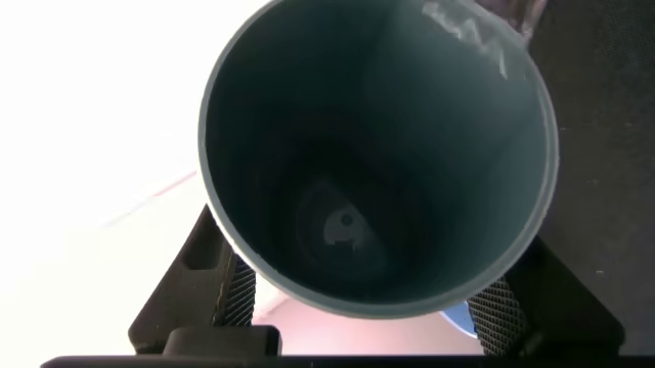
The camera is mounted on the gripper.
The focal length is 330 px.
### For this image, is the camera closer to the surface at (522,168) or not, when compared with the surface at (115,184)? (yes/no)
Yes

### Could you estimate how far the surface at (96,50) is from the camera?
~306 millimeters

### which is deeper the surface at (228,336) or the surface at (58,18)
The surface at (58,18)

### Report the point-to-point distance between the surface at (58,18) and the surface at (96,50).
~34 millimeters

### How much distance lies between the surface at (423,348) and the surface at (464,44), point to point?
~609 millimeters

